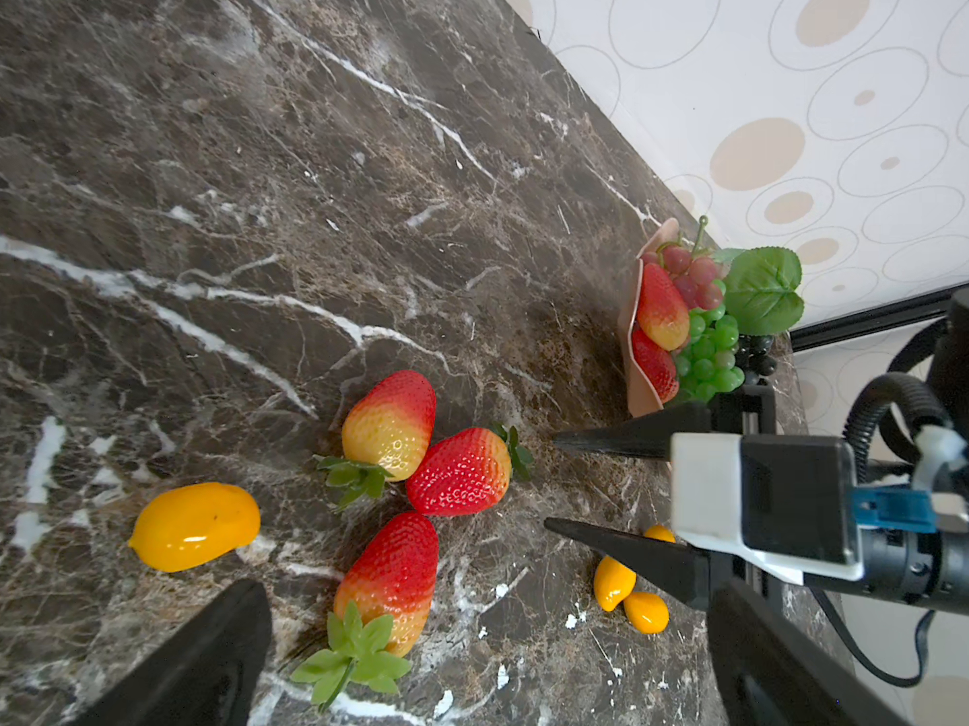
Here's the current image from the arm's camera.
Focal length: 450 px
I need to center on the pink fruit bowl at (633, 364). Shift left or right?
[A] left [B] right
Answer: [B] right
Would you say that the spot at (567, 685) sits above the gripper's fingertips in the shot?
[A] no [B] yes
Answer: [A] no
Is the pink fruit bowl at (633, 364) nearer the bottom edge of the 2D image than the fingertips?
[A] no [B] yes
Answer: [A] no
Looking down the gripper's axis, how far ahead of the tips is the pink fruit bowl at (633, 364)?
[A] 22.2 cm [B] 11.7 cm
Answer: [A] 22.2 cm
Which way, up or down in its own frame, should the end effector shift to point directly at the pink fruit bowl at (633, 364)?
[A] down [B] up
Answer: [A] down
